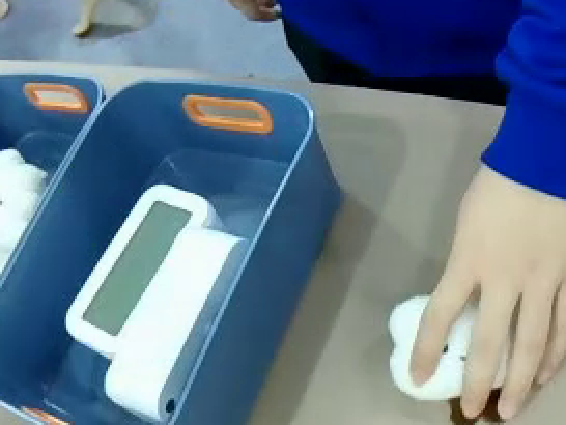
**For point (154,247) and point (79,127), which is farther from the camera?**
point (79,127)

**Give me the depth of point (208,36). (Unit: centimetres) Digits only.**
218.1

**How far into the scene is point (164,90), counting from the camera? (Unit: centimetres) Digits only.**
60.5

**Could you estimate how far point (378,195) is from the camera? (Unit: centimetres) Digits only.**
57.8

**Which of the two, point (266,268) or point (83,197), is further from the camera?**
point (83,197)

**how far is it point (83,197) to point (79,127)
(Unit: centimetres) Digits only.**
14.4

